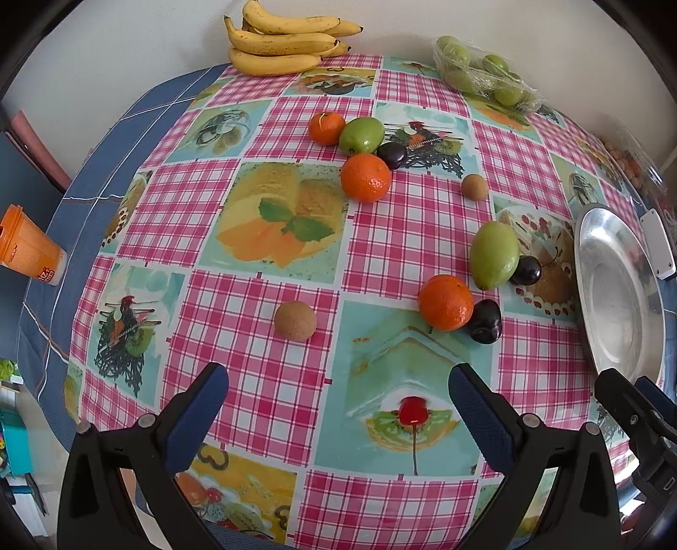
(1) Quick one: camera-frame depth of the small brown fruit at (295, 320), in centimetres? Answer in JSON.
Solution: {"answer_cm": 15.8}
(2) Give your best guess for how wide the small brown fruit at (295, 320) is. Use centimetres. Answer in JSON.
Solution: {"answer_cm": 2.7}
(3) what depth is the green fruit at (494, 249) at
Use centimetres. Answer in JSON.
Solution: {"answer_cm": 15.3}
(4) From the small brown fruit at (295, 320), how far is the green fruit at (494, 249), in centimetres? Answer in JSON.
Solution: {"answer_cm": 14.1}
